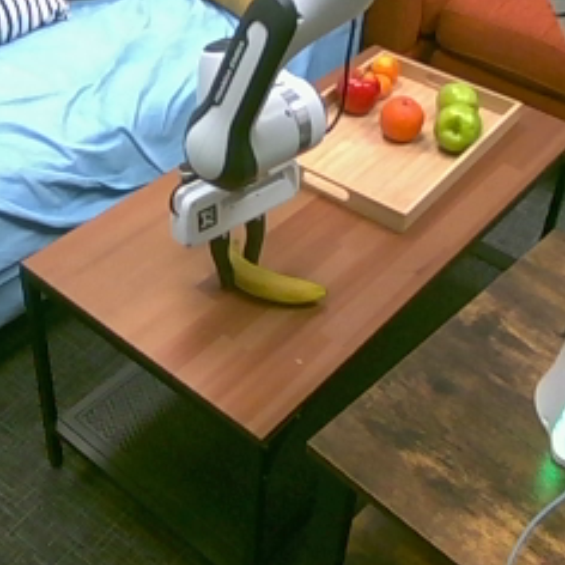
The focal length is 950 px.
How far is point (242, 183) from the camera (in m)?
1.063
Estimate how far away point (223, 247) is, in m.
1.262
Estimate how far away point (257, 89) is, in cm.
99.9
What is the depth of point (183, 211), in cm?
119.2
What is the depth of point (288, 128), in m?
1.080
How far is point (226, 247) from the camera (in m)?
1.265
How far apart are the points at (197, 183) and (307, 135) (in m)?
0.173
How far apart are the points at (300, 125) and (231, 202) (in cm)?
18.9
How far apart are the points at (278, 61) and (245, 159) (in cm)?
12.5
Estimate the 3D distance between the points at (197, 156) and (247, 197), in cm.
19.4
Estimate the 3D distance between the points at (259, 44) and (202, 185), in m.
0.281
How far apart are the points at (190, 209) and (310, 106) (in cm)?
20.7
